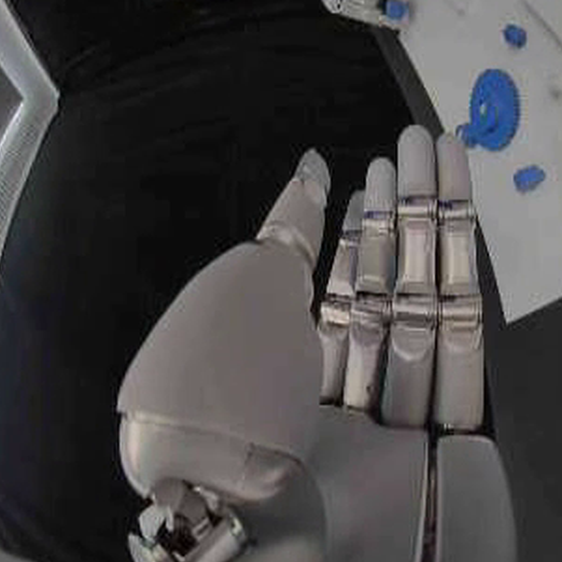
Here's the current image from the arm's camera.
### How distant is pixel (245, 107) from pixel (163, 60) in centimetres? Answer in JSON.
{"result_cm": 74.4}

### How distant is pixel (454, 83) from pixel (282, 0) in centimetres? Answer in JSON.
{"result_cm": 147.4}

### How distant is pixel (445, 77) from pixel (196, 157) in centimetres? Answer in JSON.
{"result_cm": 77.3}

### Distance of pixel (178, 21) from the lens in centimetres? Answer in JSON.
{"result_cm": 117.1}

### Give me the range from the camera to pixel (163, 60). Answer in centimetres. Answer in JSON.
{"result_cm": 111.8}

### What depth would a depth sensor at the camera report for pixel (282, 0) in centimetres? Answer in JSON.
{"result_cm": 112.5}

